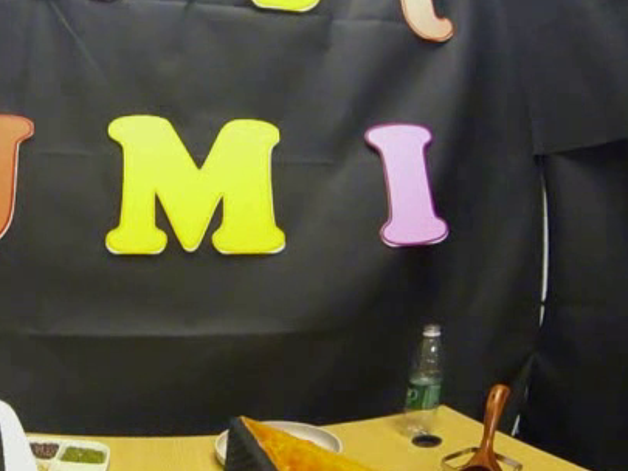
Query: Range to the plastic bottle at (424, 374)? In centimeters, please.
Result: ~81.5 centimeters
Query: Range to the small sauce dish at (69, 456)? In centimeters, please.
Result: ~58.6 centimeters
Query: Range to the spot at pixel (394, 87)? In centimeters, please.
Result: ~111.5 centimeters
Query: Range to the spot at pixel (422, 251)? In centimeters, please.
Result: ~109.6 centimeters
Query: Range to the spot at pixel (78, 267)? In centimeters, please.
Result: ~80.0 centimeters
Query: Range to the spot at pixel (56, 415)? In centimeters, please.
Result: ~75.6 centimeters
